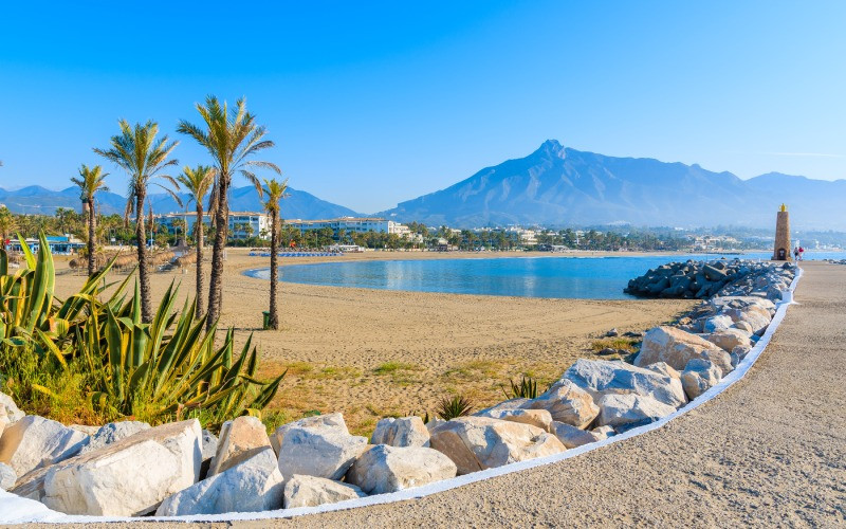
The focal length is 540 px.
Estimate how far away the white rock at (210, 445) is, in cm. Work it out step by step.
Edges: (206, 429), (206, 460)
Real size ≈ 21.3 cm
Size in pixels = 460 - 429 = 31 px
Depth = focal length * real size / size in pixels = 540 * 21.3 / 31 = 371.0 cm
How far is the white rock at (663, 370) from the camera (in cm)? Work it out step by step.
Edges: (646, 366), (680, 379)
Real size ≈ 40.4 cm
Size in pixels = sqrt((680 - 646)^2 + (379 - 366)^2) = 36 px
Depth = focal length * real size / size in pixels = 540 * 40.4 / 36 = 606.0 cm
